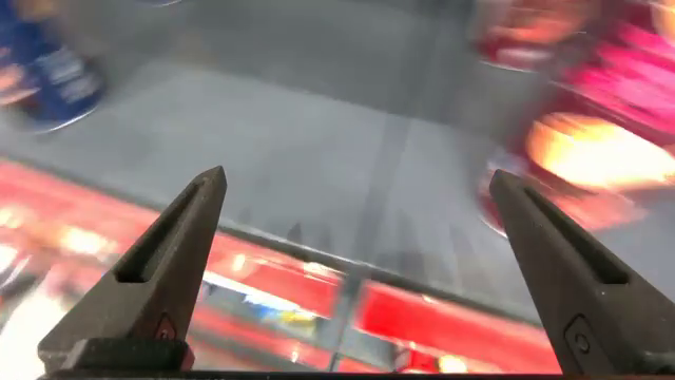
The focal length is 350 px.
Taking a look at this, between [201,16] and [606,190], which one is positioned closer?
[606,190]

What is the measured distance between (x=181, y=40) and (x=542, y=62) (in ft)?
1.079

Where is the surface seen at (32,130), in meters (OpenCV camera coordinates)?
(-0.230, -0.045, 0.258)

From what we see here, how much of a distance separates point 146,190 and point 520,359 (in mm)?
263

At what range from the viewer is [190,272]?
0.302 feet

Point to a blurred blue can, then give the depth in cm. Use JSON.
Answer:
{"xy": [47, 69], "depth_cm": 23.1}

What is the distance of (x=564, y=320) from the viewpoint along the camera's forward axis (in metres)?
0.083

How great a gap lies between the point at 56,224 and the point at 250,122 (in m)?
0.157

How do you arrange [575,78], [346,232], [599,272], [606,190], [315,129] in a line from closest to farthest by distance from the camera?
1. [599,272]
2. [575,78]
3. [606,190]
4. [346,232]
5. [315,129]

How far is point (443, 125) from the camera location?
27.7 centimetres

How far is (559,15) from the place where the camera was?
0.894 feet

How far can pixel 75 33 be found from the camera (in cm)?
31.7

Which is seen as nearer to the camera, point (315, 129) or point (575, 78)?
point (575, 78)

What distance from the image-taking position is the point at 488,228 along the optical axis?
23.0cm

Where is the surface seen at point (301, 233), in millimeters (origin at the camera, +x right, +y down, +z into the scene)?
(-23, 29, 224)

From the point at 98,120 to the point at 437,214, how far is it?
0.265 meters

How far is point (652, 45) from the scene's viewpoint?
11.8 centimetres

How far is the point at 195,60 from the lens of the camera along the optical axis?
30.3cm
